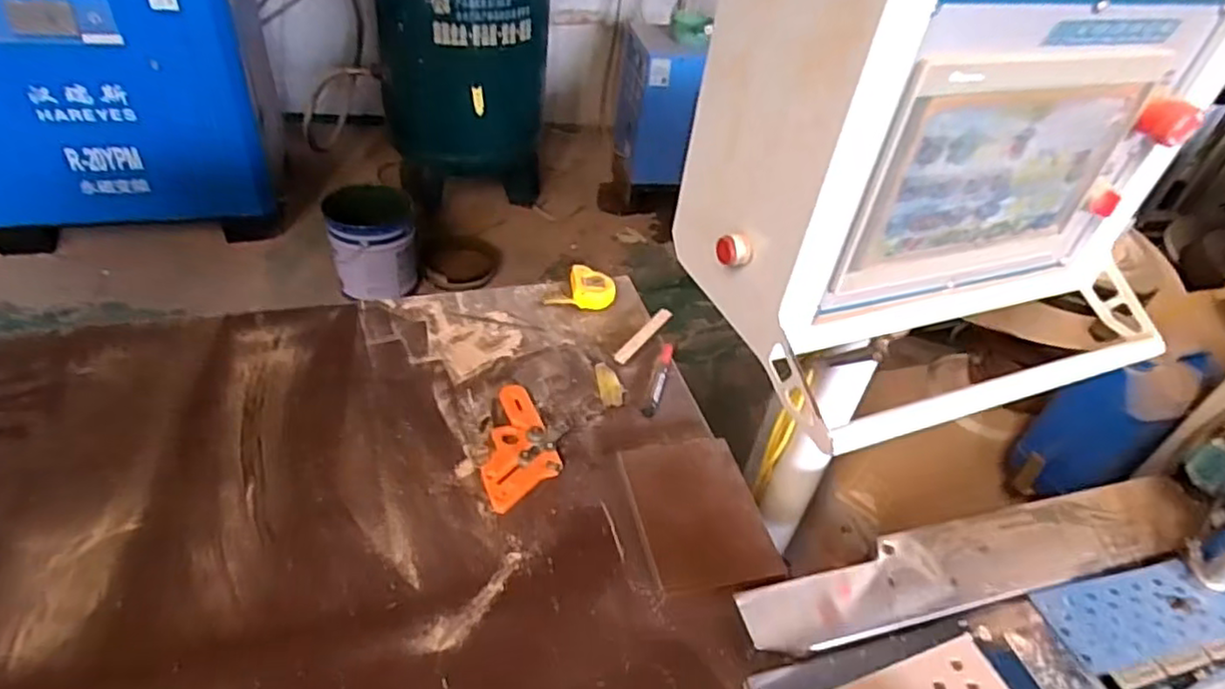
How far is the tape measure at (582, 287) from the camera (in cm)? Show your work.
Opposite edges: (544, 299), (607, 308)
Physical span across the line of sight ≈ 9.9 cm
Span in pixels = sqrt((607 - 544)^2 + (308 - 299)^2) = 64 px
Focal length ≈ 670 px
Distance = focal length * physical span / span in pixels = 670 * 9.9 / 64 = 103.6 cm
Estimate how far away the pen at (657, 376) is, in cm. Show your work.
Opposite edges: (669, 343), (646, 417)
Physical span across the line of sight ≈ 10.7 cm
Span in pixels = sqrt((669 - 646)^2 + (417 - 343)^2) = 77 px
Distance = focal length * physical span / span in pixels = 670 * 10.7 / 77 = 93.1 cm
